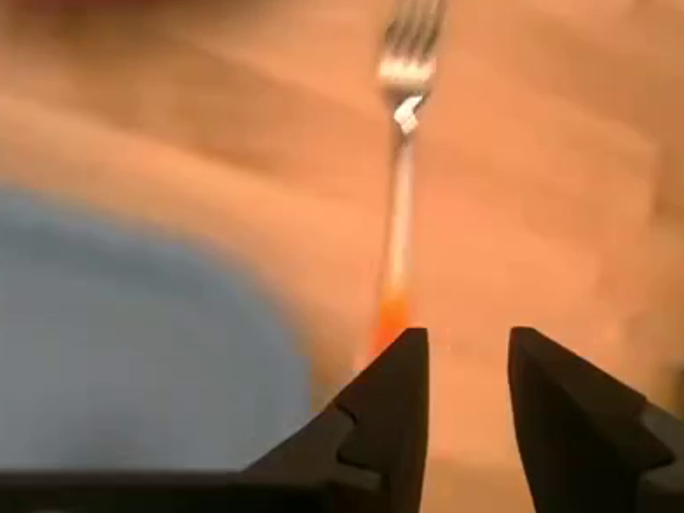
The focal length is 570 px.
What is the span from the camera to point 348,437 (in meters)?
0.062

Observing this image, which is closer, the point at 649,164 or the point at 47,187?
the point at 47,187

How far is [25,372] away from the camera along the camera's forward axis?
21.5 centimetres

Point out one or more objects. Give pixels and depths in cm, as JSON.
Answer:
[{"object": "fork", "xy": [398, 182], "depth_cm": 26.0}]

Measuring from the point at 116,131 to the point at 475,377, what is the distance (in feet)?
0.597

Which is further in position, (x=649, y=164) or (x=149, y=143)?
(x=649, y=164)

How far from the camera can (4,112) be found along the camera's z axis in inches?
9.14

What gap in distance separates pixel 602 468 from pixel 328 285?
0.186 metres

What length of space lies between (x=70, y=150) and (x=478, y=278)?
0.580 feet

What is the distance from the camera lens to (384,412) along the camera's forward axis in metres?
0.067

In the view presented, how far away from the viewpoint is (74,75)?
0.240 meters

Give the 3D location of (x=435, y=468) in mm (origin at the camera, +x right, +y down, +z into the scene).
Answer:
(40, 90, 236)

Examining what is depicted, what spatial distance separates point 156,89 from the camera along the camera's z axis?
245 mm

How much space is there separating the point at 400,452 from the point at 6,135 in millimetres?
223

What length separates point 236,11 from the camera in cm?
25.9

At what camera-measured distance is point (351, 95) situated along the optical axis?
263 mm

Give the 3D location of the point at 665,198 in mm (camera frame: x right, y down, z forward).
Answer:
(179, -32, 290)
